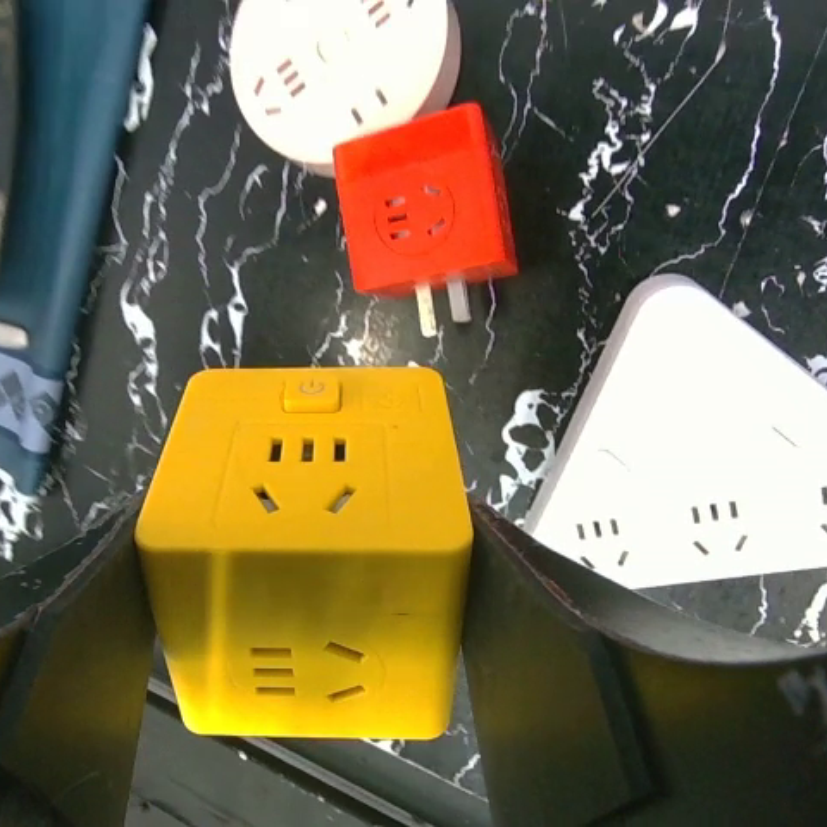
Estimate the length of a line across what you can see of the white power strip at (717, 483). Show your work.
True size ≈ 9.7 cm
Opposite edges: (671, 585), (779, 350)
Size in pixels = √((779 - 671)² + (585 - 350)²) = 259 px
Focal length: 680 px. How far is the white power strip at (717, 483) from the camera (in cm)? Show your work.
Distance from the camera = focal length × true size / size in pixels = 680 × 9.7 / 259 = 25.5 cm
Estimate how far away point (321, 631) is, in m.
0.122
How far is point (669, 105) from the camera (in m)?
0.270
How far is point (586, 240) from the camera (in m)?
0.287
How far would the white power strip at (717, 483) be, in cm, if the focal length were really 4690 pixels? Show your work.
Distance from the camera = focal length × true size / size in pixels = 4690 × 9.7 / 259 = 175.6 cm
